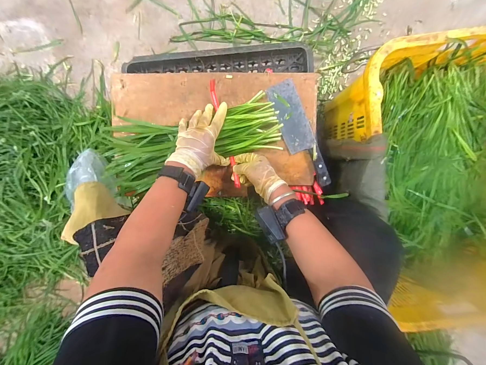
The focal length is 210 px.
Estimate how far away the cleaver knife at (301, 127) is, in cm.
52.3
